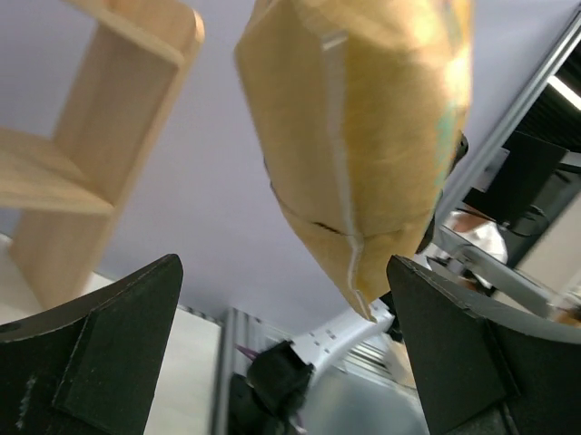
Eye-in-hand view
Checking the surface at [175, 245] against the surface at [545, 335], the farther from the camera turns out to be the surface at [175, 245].
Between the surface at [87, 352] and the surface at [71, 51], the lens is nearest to the surface at [87, 352].
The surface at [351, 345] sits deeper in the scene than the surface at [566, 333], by 19.2 inches.
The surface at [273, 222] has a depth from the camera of 30.0 inches.
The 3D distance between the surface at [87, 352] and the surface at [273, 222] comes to 26.9 inches.
